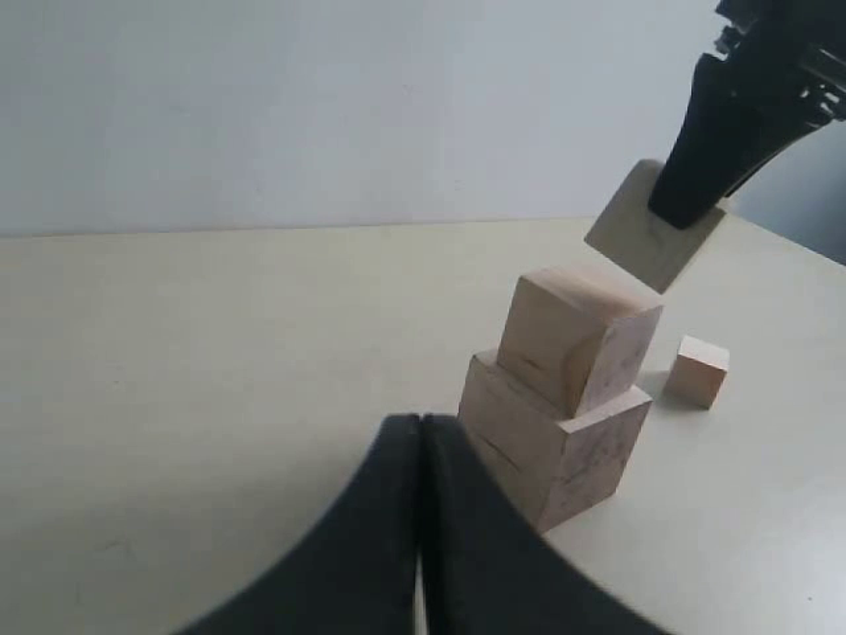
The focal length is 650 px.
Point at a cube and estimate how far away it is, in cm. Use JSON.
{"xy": [579, 330], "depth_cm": 35.0}
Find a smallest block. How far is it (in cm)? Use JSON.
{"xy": [701, 369], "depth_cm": 52.3}
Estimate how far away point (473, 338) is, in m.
0.582
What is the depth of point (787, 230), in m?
1.208
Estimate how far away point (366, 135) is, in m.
0.738
